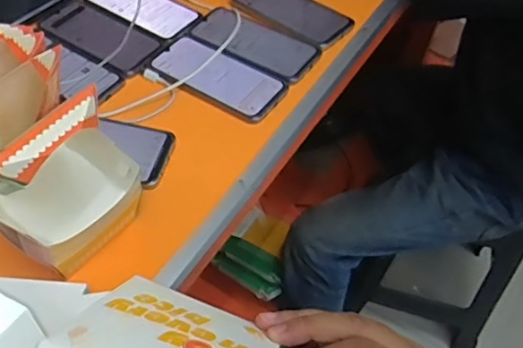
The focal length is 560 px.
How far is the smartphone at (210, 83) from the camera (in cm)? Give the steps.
Edge pixels: (162, 52), (272, 106)
Actual size parallel to the image plane ≈ 15.6 cm
Apparent size = sqrt((272 - 162)^2 + (106 - 52)^2) = 123 px
Distance = focal length * actual size / apparent size = 560 * 15.6 / 123 = 71.0 cm
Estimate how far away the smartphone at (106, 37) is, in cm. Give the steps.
Edge pixels: (55, 14), (148, 60)
Actual size parallel to the image plane ≈ 14.2 cm
Apparent size = sqrt((148 - 55)^2 + (60 - 14)^2) = 104 px
Distance = focal length * actual size / apparent size = 560 * 14.2 / 104 = 76.5 cm
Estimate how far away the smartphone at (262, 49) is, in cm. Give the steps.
Edge pixels: (203, 19), (308, 68)
Actual size parallel to the image plane ≈ 15.5 cm
Apparent size = sqrt((308 - 203)^2 + (68 - 19)^2) = 116 px
Distance = focal length * actual size / apparent size = 560 * 15.5 / 116 = 74.8 cm
